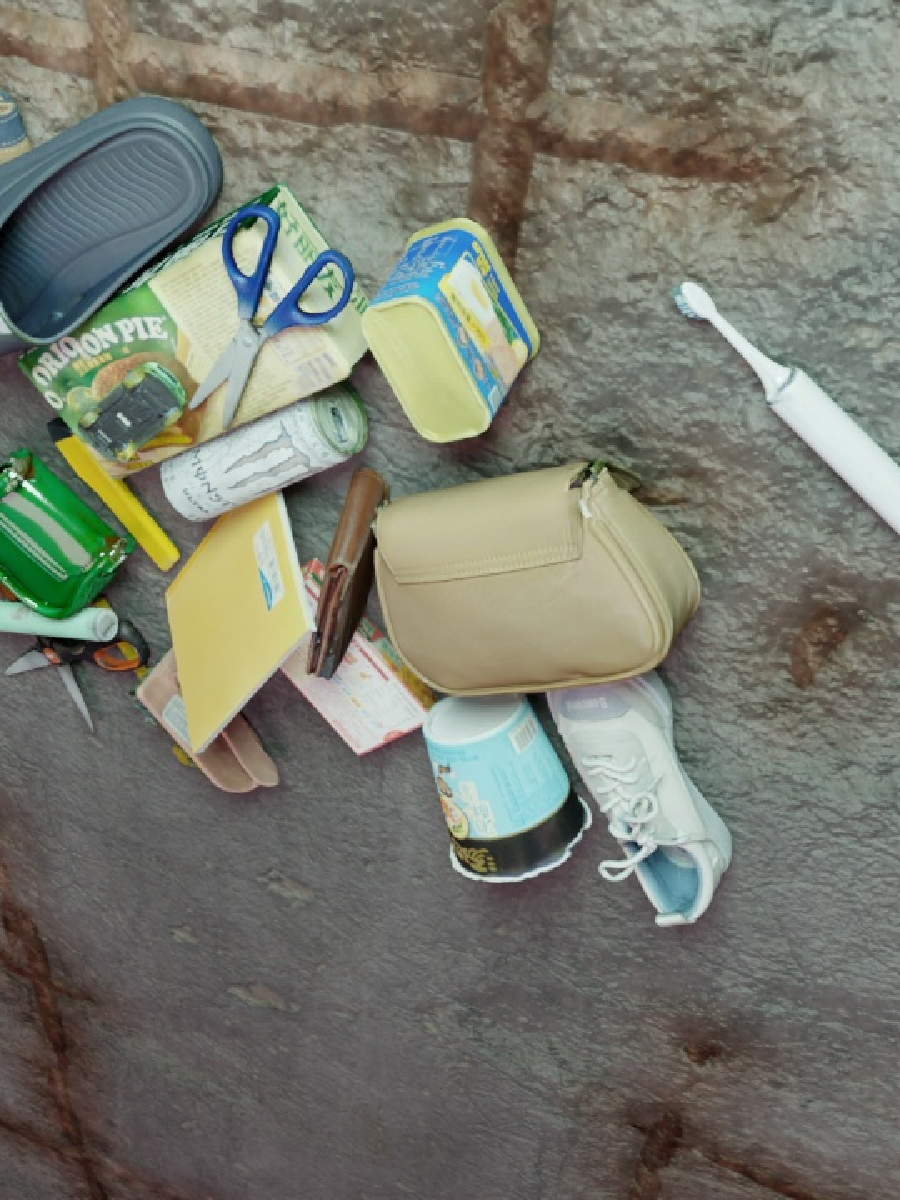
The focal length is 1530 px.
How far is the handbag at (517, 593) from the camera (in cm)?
98.7
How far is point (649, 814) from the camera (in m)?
1.039
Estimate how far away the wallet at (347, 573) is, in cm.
105.7
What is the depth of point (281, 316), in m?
0.913
